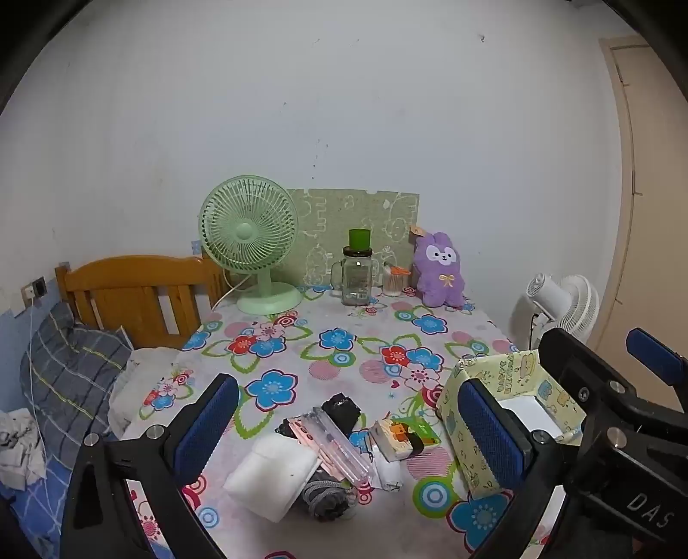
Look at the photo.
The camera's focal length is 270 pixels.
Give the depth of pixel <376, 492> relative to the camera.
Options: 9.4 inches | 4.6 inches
9.4 inches
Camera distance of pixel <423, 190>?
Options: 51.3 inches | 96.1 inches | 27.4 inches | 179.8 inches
27.4 inches
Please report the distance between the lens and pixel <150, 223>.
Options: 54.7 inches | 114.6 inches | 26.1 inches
26.1 inches
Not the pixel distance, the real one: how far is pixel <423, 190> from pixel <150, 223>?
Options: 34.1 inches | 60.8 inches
34.1 inches
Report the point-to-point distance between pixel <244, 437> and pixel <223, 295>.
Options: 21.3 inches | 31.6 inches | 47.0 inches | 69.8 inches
21.3 inches
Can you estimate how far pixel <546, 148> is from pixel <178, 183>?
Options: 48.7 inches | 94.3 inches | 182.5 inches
48.7 inches
